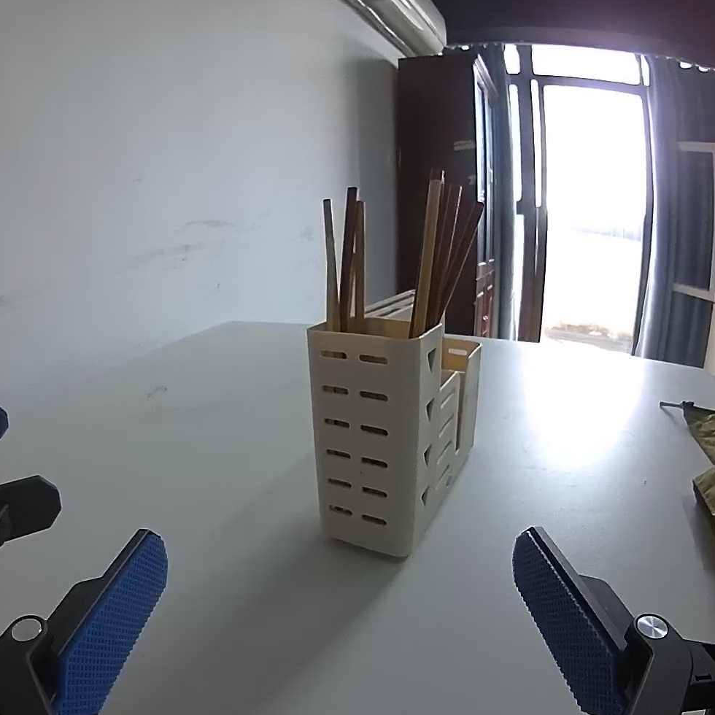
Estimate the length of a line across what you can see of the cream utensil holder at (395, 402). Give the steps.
Physical span ≈ 16.5 cm
Edge pixels: (393, 320), (393, 555)
Span in pixels = 555 - 320 = 235 px
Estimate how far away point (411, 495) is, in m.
0.293
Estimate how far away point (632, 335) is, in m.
2.832
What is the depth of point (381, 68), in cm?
178.1
